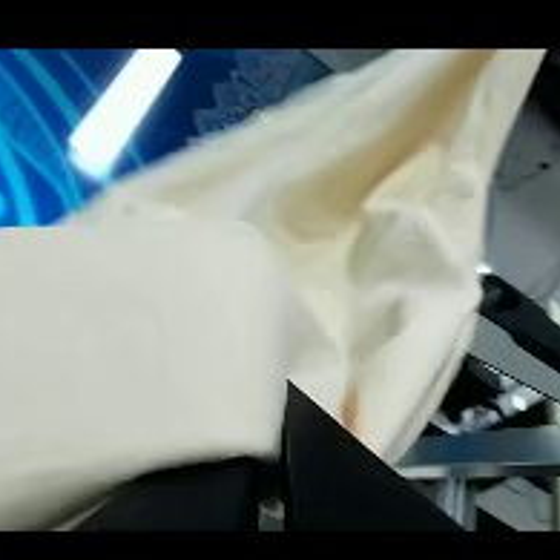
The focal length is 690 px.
[request] Find the depth of the point at (122, 168). Tell me briefly.
[reply] The point at (122, 168) sits about 77.3 cm away.
[request] What is the true 3D distance from the point at (119, 107) to the point at (21, 165)? Tell me briefly.
[reply] Around 16.1 cm, point to point.
[request] Depth estimate for the point at (107, 104), please. Tell me briefly.
[reply] I'd estimate 80.6 cm.
[request] Tell me the distance from the camera to the point at (127, 153). Tell me briefly.
[reply] I'd say 78.7 cm.
[request] In this photo, does the point at (127, 87) lie less than 40 cm from the point the shot was taken from?
[reply] no
[request] Depth of the point at (44, 179) from the viewer? Tell me briefly.
[reply] About 70.6 cm from the camera.
